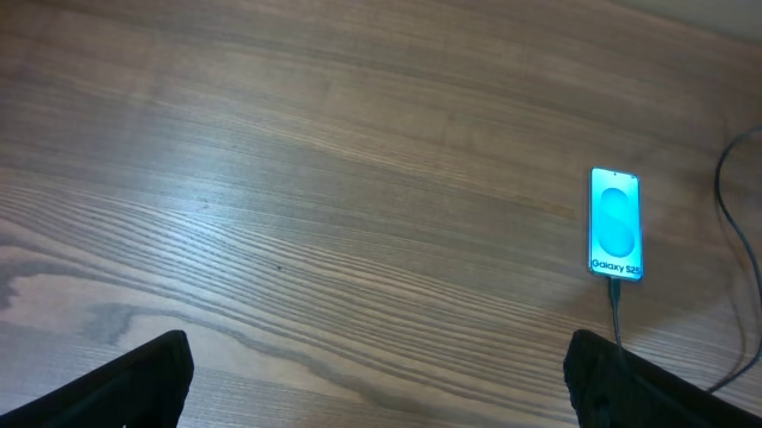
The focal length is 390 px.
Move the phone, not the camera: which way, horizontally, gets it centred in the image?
Left
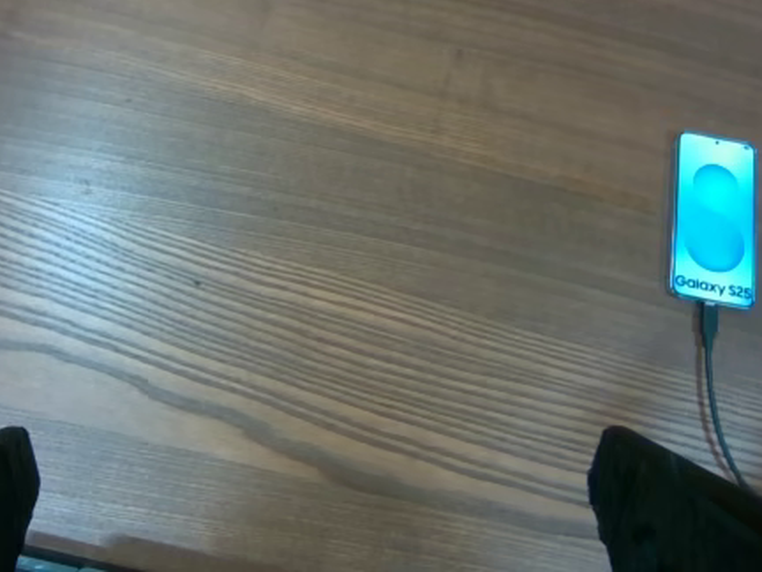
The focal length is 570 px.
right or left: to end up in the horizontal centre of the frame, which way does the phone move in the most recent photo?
Left
